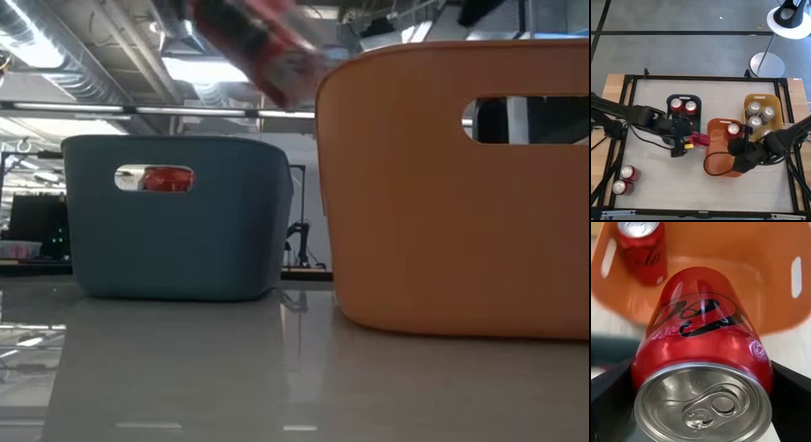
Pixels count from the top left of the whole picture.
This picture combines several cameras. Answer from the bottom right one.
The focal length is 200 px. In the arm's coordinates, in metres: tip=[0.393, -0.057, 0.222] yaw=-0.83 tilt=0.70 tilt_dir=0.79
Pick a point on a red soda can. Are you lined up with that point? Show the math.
Red soda can: pixel (698, 326)
Where the gripper would land, going straight down: (691, 368)
Gap right in the picture ≈ 0.002 m
Gap up in the picture ≈ 0.011 m
Picture right, in the arm's axes = (cos(yaw), sin(yaw)) = (cos(-0.83), sin(-0.83)) = (0.675, -0.738)
Picture up, in the arm's axes = (-sin(yaw), cos(yaw)) = (0.738, 0.675)
Move = gap right × picture right + gap up × picture up = 0.002 × (0.675, -0.738) + 0.011 × (0.738, 0.675) = (0.009, 0.006) m
New position = tip + move = (0.393, -0.057) + (0.009, 0.006) = (0.402, -0.051) m
Length of the move = √(0.009² + 0.006²) = 0.011 m
Lined up (within 0.02 m)? 0.011 < 0.02, so yes
